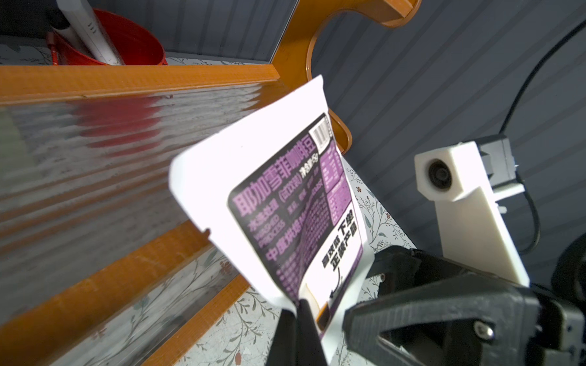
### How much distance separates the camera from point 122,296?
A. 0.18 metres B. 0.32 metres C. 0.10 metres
C.

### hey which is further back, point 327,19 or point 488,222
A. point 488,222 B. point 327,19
B.

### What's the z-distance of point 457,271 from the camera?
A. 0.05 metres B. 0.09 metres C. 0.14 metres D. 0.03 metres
C.

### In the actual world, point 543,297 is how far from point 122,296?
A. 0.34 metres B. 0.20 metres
B.

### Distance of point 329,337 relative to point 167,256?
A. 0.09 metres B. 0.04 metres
A.

